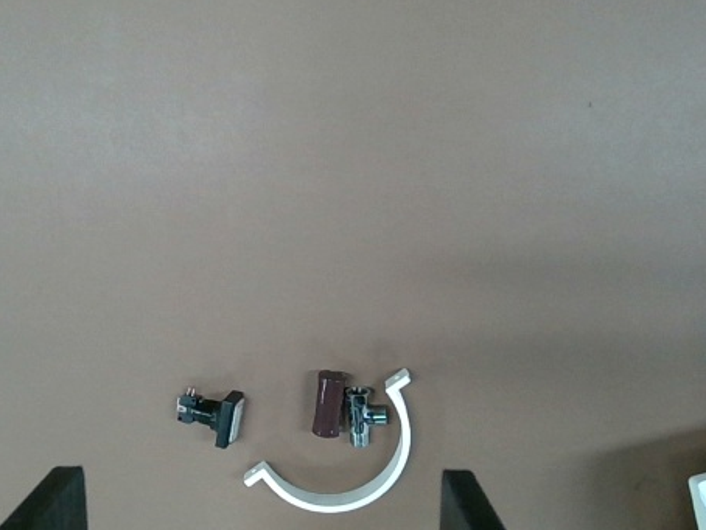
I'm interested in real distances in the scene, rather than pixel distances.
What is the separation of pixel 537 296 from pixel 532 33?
0.809 feet

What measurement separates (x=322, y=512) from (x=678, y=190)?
475mm

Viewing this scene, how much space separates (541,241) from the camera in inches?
23.60

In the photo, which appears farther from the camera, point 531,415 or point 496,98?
point 531,415

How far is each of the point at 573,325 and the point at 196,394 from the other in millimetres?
383

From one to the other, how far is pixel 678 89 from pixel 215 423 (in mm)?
542

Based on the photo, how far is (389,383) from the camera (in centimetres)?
59.6

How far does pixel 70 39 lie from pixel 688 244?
24.49 inches

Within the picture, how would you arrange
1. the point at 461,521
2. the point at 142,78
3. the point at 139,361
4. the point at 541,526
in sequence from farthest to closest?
the point at 541,526
the point at 139,361
the point at 142,78
the point at 461,521

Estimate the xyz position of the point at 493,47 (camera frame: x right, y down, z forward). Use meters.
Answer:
(0.129, -0.201, 0.571)

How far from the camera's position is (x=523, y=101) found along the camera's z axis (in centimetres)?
58.0

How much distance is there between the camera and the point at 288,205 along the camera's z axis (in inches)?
22.95

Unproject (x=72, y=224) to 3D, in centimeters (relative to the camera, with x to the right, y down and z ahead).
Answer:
(-27.8, -4.0, 57.5)

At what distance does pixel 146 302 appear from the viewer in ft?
1.933

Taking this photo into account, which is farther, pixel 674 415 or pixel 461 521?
pixel 674 415

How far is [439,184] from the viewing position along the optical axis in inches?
23.11

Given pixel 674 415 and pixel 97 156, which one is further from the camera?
pixel 674 415

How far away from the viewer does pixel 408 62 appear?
0.570 m

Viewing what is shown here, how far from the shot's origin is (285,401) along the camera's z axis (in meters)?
0.610

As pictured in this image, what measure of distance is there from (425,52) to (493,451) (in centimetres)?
40.1

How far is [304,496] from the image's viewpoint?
2.013 ft

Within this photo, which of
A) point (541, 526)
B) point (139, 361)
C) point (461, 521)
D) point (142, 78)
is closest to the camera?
point (461, 521)

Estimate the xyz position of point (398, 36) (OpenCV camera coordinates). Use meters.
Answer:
(0.041, -0.211, 0.566)
